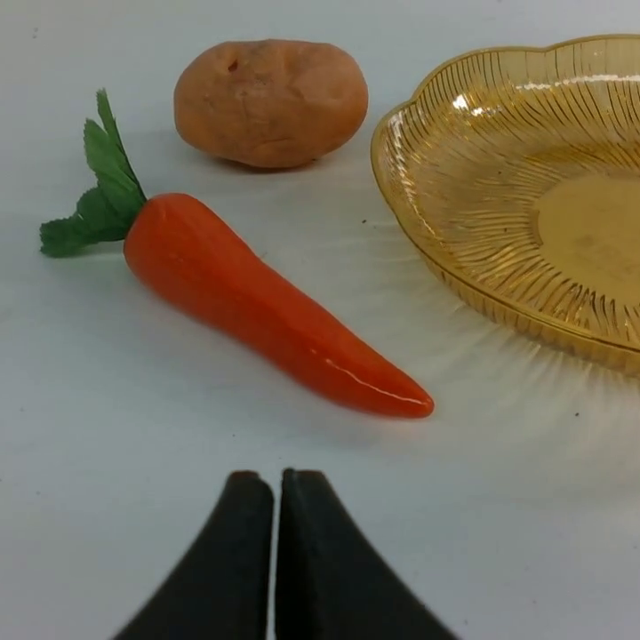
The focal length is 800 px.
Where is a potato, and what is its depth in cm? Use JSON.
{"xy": [272, 94], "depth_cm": 36.3}
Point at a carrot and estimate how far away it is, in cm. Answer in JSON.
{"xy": [193, 260], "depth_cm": 30.0}
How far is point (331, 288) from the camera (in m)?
0.338
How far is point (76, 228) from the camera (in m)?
0.343
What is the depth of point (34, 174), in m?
0.405
